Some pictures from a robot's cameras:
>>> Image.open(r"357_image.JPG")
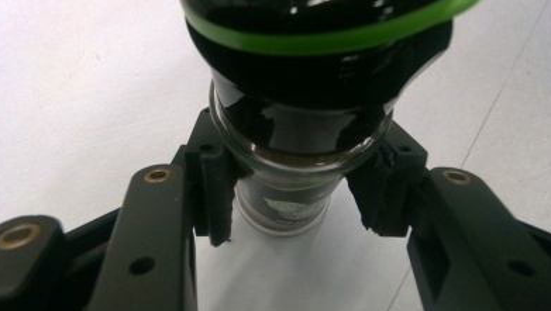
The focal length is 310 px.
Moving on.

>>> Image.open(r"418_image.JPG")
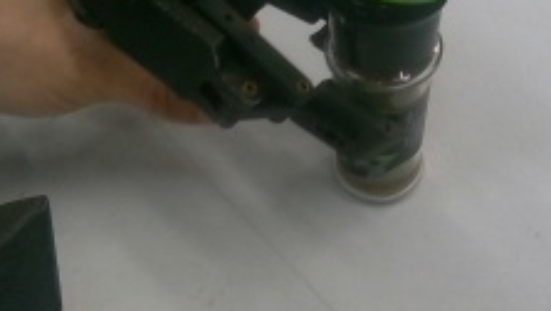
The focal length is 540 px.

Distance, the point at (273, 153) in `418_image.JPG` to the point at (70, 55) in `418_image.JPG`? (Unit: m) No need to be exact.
roughly 0.11 m
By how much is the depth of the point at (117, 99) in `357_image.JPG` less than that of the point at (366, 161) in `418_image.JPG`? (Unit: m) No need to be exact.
0.06 m
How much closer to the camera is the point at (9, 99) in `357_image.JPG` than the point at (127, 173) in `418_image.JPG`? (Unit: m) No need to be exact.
0.12 m
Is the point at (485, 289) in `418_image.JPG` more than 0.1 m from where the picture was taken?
yes
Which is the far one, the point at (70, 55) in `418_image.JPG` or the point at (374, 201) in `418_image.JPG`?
the point at (374, 201) in `418_image.JPG`
